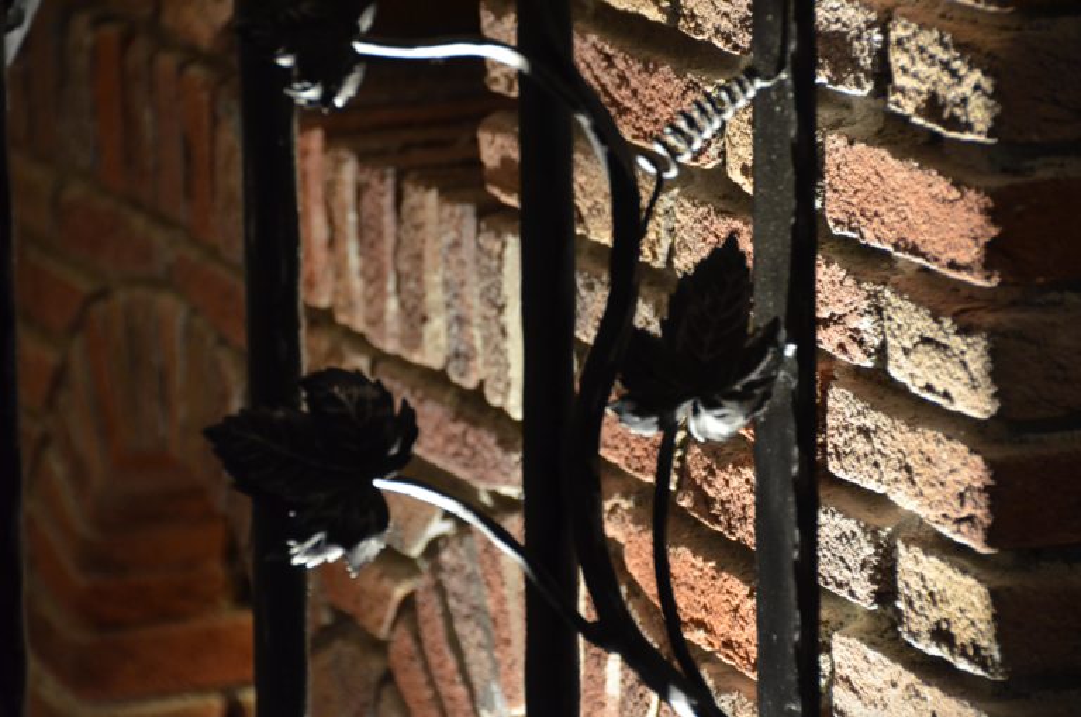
Q1. Tell me the distance from the viewpoint to the metal leaf ornament located at (323, 462).
[1] 2.01 metres
[2] 0.64 metres
[3] 3.56 metres
[4] 1.14 metres
A1. 4

Q2. what is distance of the red brick located at (144, 655) to the camera
[1] 3.76 metres
[2] 1.26 metres
[3] 1.81 metres
[4] 2.61 metres
A2. 4

Q3. What is the distance between the camera and the pale brick located at (501, 312)?
[1] 3.09 metres
[2] 1.86 metres
A3. 2

Q4. How long would a straight line from the metal leaf ornament located at (323, 462) to the pale brick located at (501, 312) be?
[1] 1.56 metres
[2] 2.28 metres
[3] 0.73 metres
[4] 1.07 metres
A4. 3

